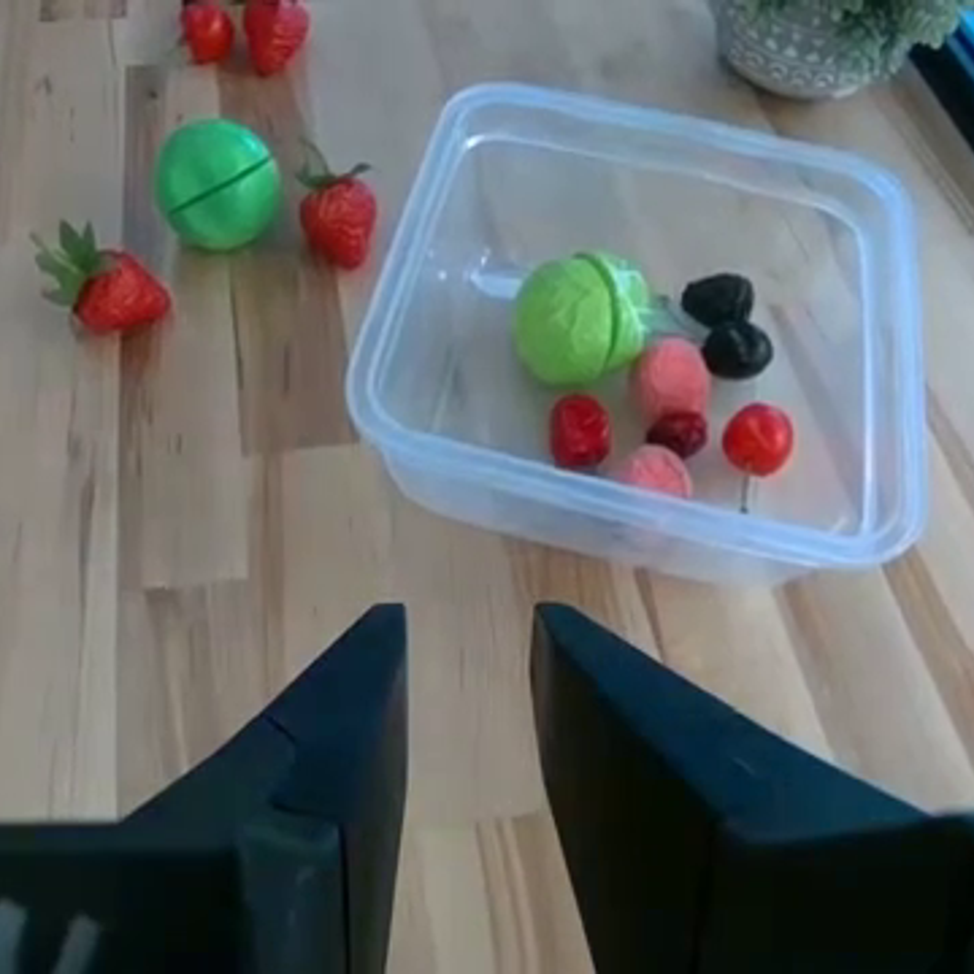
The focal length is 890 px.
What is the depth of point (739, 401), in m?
0.34
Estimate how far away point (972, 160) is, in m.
0.42
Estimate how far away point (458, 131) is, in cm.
31.9
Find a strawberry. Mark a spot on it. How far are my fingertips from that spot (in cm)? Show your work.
Where the fingertips would meet: pixel (480, 642), depth ≈ 10.9 cm
Strawberry: pixel (120, 298), depth ≈ 32.8 cm
Ahead = object depth - fingertip depth = 32.8 - 10.9 = 21.9 cm
Right of the fingertips ≈ -11.3 cm
Down from the fingertips ≈ -9.1 cm
Straight-line distance = √(ahead² + right² + down²) = √(21.9² + (-11.3)² + (-9.1)²) = 26.3 cm
